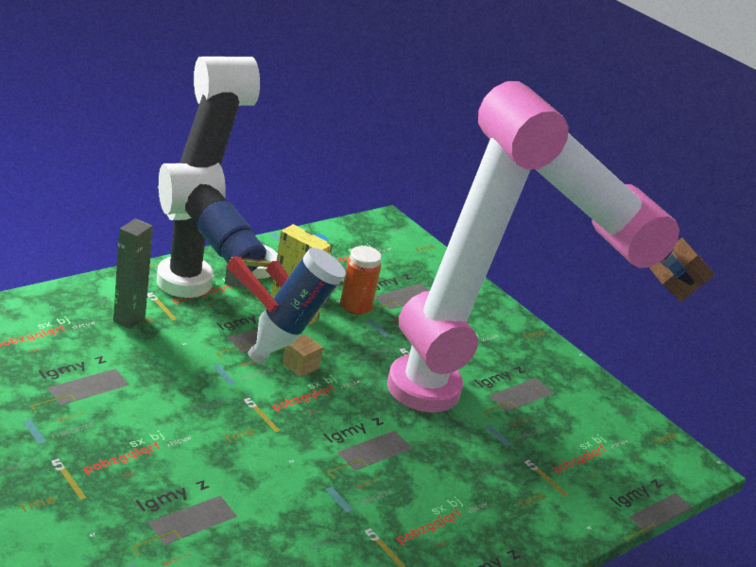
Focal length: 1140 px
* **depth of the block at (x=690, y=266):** 2.14 meters.
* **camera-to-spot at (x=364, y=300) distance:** 2.21 meters.
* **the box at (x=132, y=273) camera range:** 2.00 meters.
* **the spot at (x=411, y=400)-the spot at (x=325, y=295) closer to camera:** The spot at (x=325, y=295).
